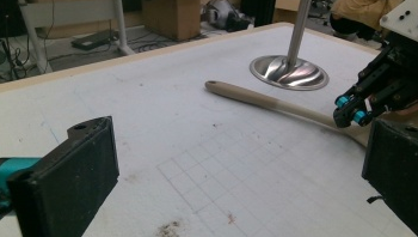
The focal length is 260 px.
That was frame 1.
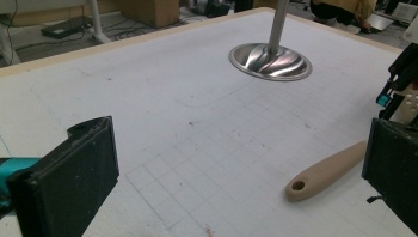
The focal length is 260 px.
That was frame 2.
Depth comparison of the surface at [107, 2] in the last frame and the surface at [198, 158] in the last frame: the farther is the surface at [107, 2] in the last frame.
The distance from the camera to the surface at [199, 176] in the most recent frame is 253 mm.
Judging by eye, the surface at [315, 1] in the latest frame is 2652 mm from the camera.
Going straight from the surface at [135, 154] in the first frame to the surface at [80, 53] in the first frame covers 2133 mm.
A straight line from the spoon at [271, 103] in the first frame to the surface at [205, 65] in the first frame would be 184 mm long.
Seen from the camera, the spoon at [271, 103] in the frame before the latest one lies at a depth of 378 mm.
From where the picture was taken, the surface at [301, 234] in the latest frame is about 212 mm away.
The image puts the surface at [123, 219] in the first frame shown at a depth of 228 mm.
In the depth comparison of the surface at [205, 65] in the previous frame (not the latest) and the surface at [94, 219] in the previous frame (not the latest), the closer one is the surface at [94, 219] in the previous frame (not the latest).
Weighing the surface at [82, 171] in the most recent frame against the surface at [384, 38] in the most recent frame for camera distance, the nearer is the surface at [82, 171] in the most recent frame.
